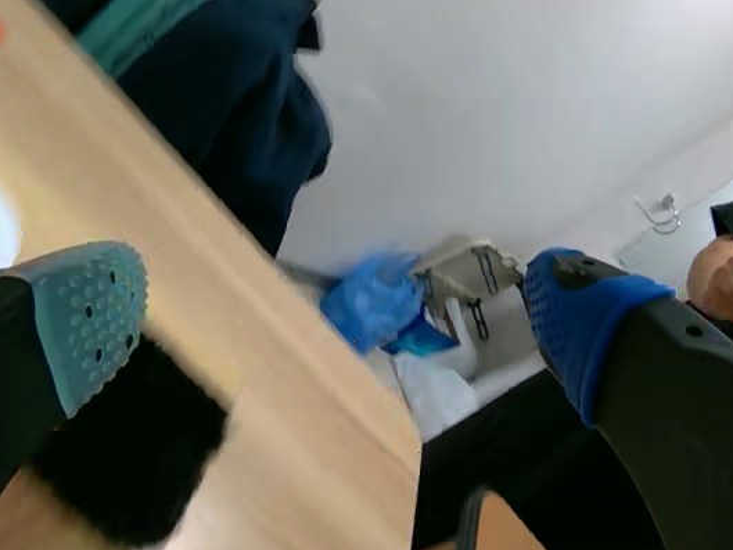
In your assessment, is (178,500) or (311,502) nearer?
(178,500)

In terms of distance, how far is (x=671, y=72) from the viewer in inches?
64.87

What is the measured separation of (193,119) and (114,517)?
0.443 metres

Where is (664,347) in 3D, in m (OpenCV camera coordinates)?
(0.044, 0.011, 0.080)

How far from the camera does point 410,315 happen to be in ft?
6.274

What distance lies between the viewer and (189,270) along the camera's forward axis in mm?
434

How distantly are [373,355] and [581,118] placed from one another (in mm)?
1056

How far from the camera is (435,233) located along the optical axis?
2.010m

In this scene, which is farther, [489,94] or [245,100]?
[489,94]

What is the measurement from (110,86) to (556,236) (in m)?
2.121

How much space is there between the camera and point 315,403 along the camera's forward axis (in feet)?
1.515

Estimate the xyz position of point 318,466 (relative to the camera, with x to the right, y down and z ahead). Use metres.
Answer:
(-0.037, 0.147, 0.423)

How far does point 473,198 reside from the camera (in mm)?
1905

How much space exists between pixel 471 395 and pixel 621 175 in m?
1.047

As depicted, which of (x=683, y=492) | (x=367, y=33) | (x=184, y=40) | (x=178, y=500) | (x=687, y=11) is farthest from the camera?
(x=687, y=11)

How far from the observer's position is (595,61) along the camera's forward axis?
1493 millimetres

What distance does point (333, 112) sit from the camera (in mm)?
1349

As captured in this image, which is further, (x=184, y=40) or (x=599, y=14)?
(x=599, y=14)

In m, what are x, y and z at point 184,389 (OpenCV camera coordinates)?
(-0.074, 0.047, 0.225)

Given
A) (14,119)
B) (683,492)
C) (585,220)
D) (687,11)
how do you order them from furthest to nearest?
(585,220) > (687,11) > (14,119) > (683,492)

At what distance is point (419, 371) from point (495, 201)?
2.213 feet

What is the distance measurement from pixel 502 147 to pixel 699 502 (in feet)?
5.704

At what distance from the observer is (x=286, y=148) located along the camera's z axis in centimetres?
62.9
